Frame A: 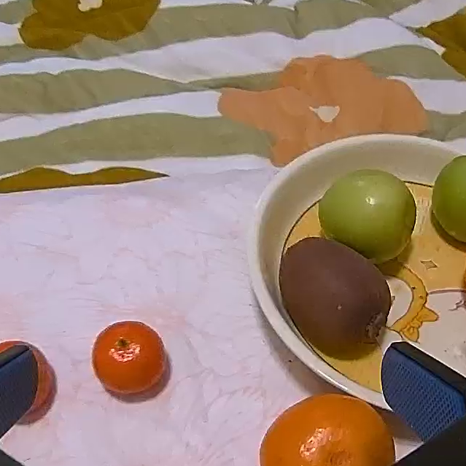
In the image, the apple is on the right.
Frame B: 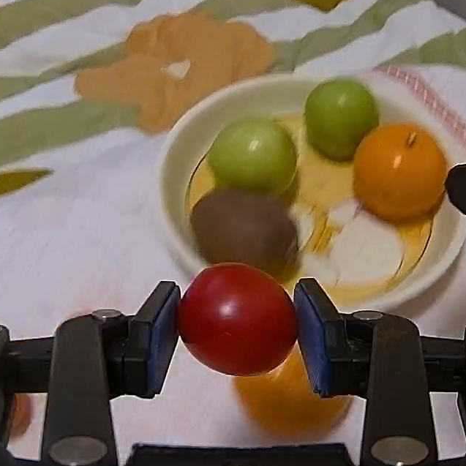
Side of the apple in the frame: right.
